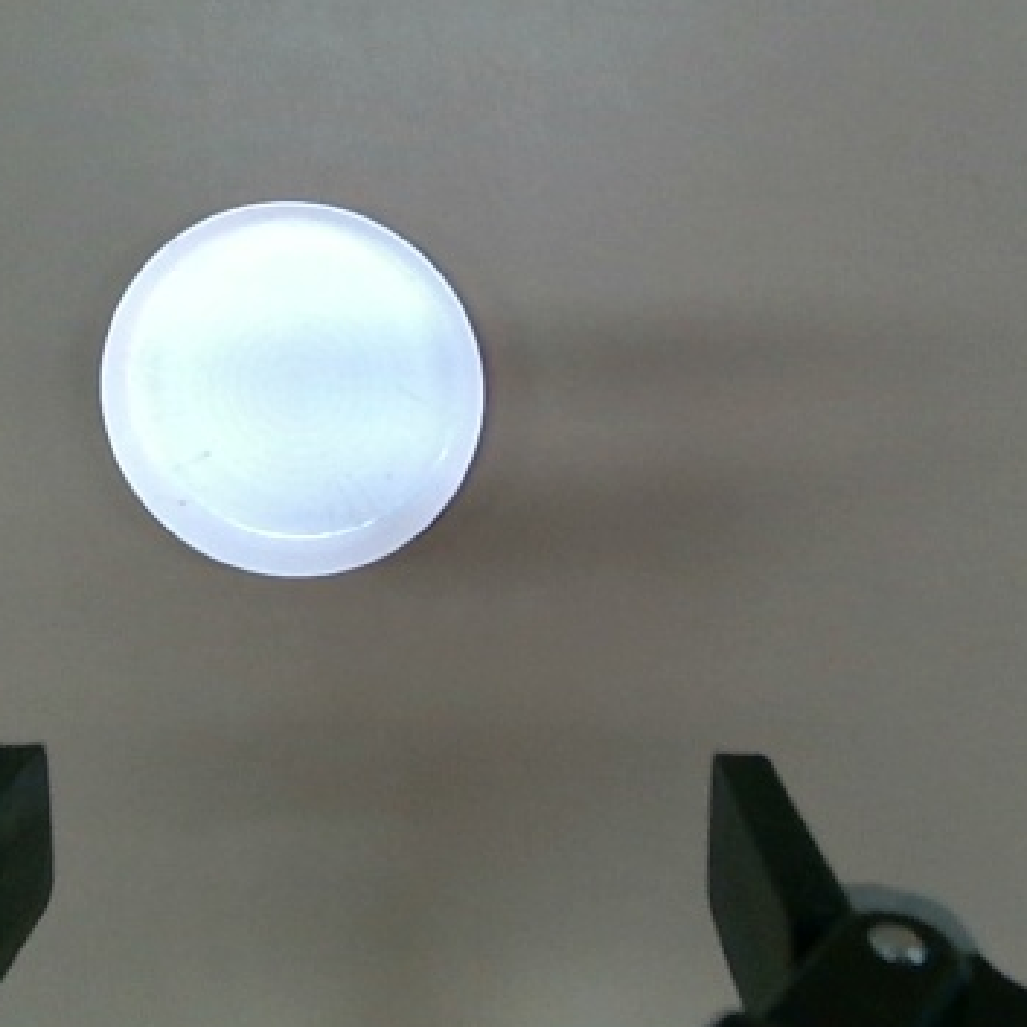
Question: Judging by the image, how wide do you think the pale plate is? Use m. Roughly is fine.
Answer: Roughly 0.18 meters.

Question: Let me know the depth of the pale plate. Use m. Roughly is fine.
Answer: Looks like 0.55 meters.

